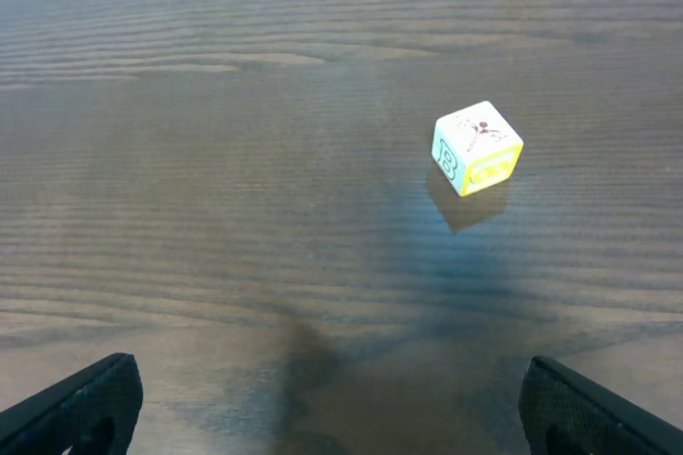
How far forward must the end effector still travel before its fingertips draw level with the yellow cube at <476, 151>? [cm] ~11.9 cm
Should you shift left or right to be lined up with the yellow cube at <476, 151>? Right
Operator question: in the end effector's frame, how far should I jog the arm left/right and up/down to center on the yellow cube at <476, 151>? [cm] Right by 7.0 cm, up by 2.0 cm
